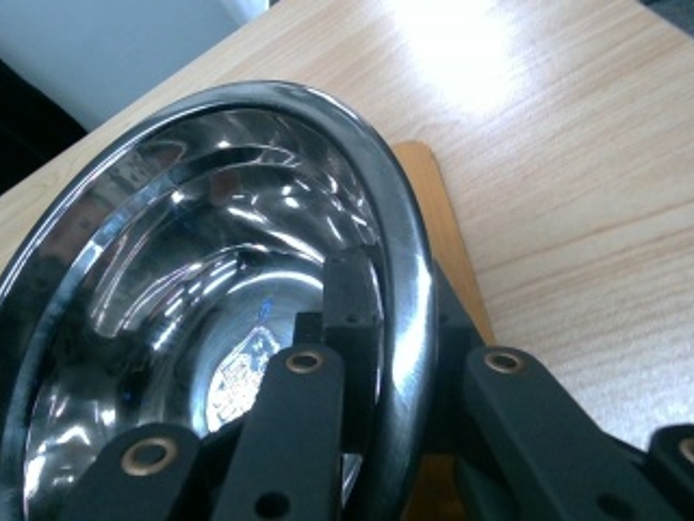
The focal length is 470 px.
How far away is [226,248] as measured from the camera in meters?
0.182

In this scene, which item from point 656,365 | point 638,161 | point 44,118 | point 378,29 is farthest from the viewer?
point 44,118

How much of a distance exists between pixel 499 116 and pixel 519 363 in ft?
0.368

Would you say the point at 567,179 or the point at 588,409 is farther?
the point at 567,179

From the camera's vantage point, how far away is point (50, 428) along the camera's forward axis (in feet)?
0.539

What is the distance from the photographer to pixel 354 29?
0.810 ft

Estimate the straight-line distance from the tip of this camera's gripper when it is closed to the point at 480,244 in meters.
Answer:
0.041

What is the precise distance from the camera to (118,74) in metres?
1.609

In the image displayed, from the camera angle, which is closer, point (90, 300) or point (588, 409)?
point (588, 409)

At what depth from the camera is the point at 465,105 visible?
17.1 cm

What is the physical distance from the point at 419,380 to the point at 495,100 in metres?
0.124

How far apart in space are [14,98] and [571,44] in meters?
1.649

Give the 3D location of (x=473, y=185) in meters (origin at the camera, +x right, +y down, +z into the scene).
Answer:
(0.040, -0.024, 0.149)

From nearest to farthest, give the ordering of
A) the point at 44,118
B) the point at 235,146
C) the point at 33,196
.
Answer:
the point at 235,146 < the point at 33,196 < the point at 44,118

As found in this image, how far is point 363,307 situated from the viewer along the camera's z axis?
82mm

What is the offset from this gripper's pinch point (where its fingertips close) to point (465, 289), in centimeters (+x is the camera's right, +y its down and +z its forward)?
(2.6, 0.1, 1.5)

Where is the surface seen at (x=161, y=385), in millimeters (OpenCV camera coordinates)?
(-69, 46, 173)

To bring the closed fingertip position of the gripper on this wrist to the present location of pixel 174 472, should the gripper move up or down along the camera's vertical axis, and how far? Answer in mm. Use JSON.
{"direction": "down", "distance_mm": 18}

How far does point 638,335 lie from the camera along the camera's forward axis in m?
0.104

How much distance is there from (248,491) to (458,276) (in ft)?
0.306

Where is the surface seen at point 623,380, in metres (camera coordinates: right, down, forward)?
(0.058, 0.025, 0.100)

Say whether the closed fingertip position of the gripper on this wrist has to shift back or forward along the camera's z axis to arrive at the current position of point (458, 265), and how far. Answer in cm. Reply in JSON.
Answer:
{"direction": "forward", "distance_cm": 2.0}

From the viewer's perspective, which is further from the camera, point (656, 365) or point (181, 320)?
point (181, 320)

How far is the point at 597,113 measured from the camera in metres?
0.141

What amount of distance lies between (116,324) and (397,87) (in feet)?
0.486

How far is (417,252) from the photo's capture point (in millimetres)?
83

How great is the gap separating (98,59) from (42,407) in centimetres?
173.0
